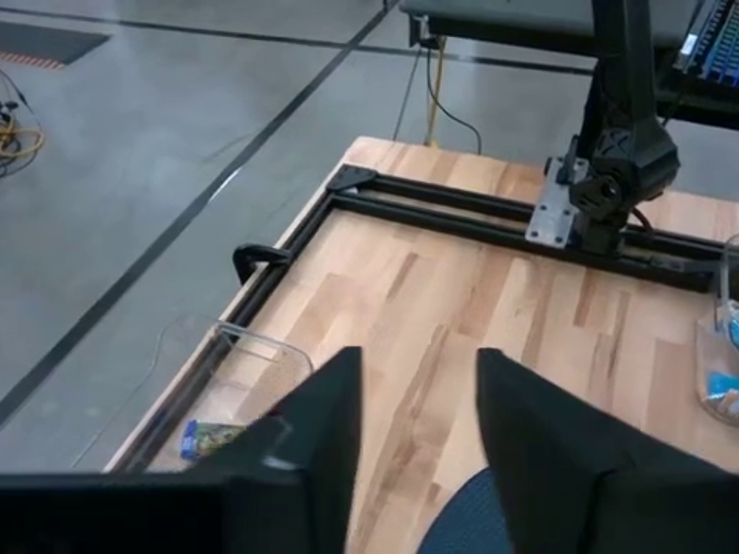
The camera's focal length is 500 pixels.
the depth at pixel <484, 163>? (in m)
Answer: Approx. 0.77 metres
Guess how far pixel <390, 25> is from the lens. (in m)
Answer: Approx. 3.20 metres
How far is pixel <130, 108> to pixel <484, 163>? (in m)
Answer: Approx. 2.69 metres
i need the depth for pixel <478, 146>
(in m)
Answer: Approx. 2.24 metres
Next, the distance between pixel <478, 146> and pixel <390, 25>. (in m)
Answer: Approx. 1.46 metres
